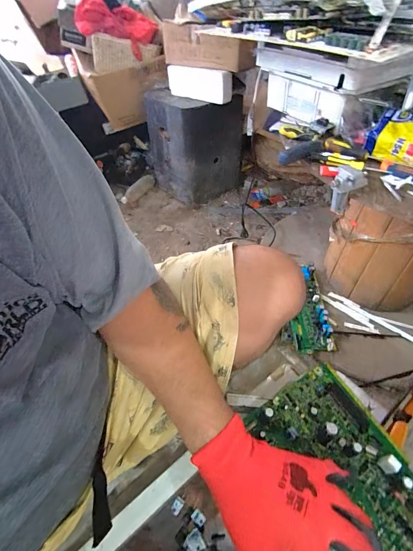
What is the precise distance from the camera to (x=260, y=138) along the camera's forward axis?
1228mm

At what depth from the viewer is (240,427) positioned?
320mm

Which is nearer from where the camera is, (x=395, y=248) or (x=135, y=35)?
(x=395, y=248)

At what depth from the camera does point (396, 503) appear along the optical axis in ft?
1.106

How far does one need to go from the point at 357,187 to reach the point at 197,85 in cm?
80.5

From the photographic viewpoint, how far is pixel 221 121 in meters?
1.092

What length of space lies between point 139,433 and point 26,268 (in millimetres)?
266

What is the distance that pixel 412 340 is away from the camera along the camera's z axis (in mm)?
818

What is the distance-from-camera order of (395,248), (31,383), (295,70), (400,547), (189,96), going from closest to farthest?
(31,383)
(400,547)
(295,70)
(395,248)
(189,96)

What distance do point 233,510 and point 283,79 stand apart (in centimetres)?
78.9

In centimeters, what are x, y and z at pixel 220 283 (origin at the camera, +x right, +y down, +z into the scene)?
(1.8, 0.8, 37.8)

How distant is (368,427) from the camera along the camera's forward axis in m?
0.379

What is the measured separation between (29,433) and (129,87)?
4.204 feet

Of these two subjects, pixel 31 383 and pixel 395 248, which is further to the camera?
pixel 395 248

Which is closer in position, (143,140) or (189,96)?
(189,96)

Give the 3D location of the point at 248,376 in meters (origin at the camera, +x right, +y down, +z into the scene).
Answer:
(0.066, 0.153, 0.474)

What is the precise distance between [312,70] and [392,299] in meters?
0.623

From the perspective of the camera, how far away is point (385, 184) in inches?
19.51

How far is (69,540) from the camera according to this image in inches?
14.28

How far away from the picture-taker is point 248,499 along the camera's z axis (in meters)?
0.285

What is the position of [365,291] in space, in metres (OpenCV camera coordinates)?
(0.462, 0.043, 0.863)

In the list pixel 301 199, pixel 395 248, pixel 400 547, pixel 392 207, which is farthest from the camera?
pixel 301 199

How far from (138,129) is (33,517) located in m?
1.505
